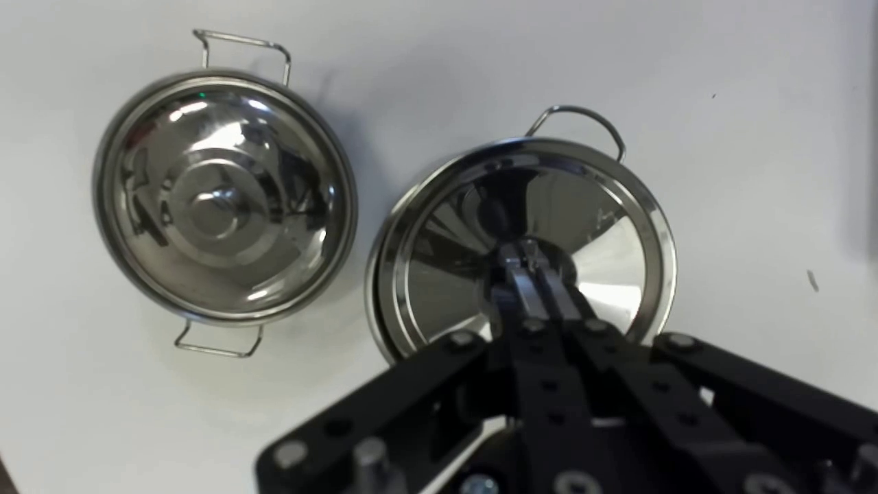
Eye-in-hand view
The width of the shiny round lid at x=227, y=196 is 10 cm.
